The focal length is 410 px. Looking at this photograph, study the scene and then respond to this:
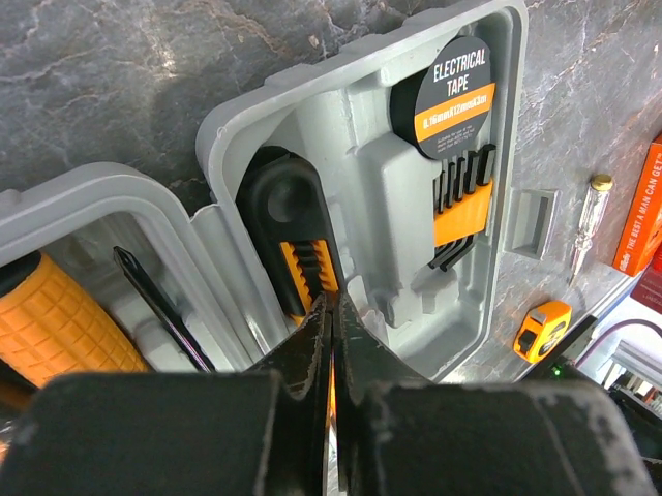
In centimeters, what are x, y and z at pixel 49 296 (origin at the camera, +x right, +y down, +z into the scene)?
(-6.4, 1.0, 8.9)

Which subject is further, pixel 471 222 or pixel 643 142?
pixel 643 142

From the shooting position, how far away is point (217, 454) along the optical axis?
0.030m

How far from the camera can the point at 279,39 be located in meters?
0.114

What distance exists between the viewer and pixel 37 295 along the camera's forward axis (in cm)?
8.7

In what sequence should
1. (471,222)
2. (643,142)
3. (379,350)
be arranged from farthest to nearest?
(643,142) > (471,222) > (379,350)

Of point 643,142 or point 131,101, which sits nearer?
point 131,101

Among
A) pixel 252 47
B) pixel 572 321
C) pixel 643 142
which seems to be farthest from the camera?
pixel 572 321

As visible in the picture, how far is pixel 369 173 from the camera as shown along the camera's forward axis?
0.475 feet

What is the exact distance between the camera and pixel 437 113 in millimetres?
140

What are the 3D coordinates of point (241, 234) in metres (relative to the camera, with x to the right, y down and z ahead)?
(-0.026, -0.004, 0.109)

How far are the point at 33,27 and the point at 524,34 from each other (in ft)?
0.475

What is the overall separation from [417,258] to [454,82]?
0.073 metres

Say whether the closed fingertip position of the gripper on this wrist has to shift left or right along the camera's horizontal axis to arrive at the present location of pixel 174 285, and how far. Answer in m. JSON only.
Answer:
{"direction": "left", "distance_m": 0.044}

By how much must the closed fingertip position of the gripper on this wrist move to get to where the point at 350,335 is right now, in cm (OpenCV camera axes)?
(0.5, 0.2, -4.9)

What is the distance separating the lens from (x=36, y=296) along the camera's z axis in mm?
87

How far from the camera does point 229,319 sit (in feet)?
0.410

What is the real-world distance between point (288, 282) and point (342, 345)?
0.044 meters

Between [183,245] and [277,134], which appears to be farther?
[277,134]

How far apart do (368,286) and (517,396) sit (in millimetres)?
142

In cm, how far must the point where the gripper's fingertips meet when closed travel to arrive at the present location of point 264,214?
4.9

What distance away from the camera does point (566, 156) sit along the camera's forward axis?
25.8cm

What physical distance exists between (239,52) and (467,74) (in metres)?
0.078

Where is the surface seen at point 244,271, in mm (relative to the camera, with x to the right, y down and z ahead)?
(-27, 6, 118)

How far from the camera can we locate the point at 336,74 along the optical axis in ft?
0.344

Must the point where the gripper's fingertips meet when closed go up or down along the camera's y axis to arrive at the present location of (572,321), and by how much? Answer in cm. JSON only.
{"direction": "down", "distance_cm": 6.7}

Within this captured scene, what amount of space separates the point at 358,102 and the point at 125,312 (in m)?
0.096
